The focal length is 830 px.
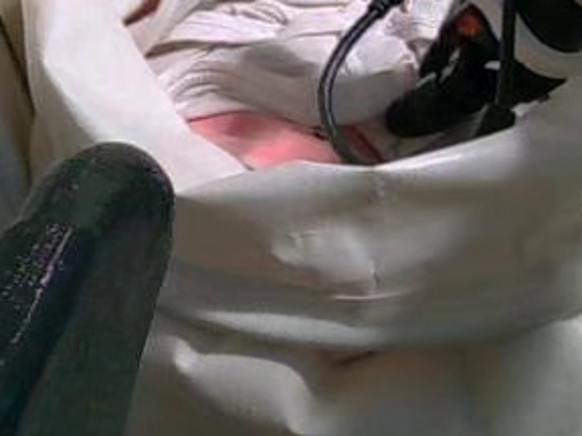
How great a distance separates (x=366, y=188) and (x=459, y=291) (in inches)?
1.87

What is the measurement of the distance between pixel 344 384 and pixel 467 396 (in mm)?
42

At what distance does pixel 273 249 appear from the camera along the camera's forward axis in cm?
24.8

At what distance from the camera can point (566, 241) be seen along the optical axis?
0.267m

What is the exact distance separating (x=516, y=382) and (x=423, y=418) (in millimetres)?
34

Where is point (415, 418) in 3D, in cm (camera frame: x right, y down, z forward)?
(4.0, 6.4, 27.3)

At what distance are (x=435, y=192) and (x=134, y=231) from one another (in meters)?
0.174

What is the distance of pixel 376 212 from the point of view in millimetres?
248

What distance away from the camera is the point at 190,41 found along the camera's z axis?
440mm

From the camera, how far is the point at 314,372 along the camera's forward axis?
0.267 m

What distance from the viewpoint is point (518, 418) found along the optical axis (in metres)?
0.282

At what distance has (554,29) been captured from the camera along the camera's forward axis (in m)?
0.311

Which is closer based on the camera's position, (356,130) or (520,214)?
(520,214)

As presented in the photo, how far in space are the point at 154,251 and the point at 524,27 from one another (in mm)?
260

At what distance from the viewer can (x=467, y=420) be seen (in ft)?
0.909

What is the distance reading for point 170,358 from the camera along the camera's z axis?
0.266 m

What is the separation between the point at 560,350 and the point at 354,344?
0.075m

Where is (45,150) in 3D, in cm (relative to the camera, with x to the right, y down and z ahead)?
(-9.1, -2.5, 30.6)

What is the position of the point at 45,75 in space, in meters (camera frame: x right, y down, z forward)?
(-0.081, -0.047, 0.272)

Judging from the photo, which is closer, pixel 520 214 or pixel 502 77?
pixel 520 214
